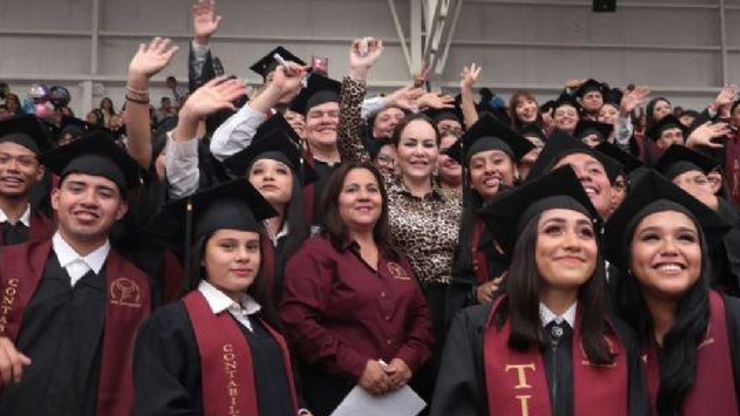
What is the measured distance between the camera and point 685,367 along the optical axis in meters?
2.15

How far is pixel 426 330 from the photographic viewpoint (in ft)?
10.8

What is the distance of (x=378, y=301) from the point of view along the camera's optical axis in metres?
3.20

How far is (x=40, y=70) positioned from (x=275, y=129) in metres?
13.5

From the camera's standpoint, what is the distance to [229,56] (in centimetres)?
1588

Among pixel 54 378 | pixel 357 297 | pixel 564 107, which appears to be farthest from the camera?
pixel 564 107

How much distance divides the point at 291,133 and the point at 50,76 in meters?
12.9

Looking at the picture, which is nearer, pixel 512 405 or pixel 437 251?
pixel 512 405

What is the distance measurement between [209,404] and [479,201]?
1.90 m

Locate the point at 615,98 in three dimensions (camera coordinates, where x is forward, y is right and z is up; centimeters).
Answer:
(846, 284, 127)

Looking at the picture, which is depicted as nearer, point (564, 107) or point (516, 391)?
point (516, 391)

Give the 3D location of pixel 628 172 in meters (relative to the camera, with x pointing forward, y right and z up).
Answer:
(4.60, 1.63, 0.23)

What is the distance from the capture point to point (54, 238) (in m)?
2.88

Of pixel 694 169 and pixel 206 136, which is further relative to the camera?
pixel 206 136

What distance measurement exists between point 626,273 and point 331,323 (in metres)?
1.29

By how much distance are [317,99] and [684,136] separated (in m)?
3.73

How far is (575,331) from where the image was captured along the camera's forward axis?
230 cm

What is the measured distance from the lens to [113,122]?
11.3 m

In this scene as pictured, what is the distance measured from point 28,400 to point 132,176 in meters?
0.95

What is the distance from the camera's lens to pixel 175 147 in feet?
11.3

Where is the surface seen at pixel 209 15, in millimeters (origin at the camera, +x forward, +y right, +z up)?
(4626, -959, 1155)

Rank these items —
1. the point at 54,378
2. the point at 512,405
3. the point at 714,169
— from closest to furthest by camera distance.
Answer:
the point at 512,405, the point at 54,378, the point at 714,169

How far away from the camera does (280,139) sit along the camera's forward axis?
3724mm
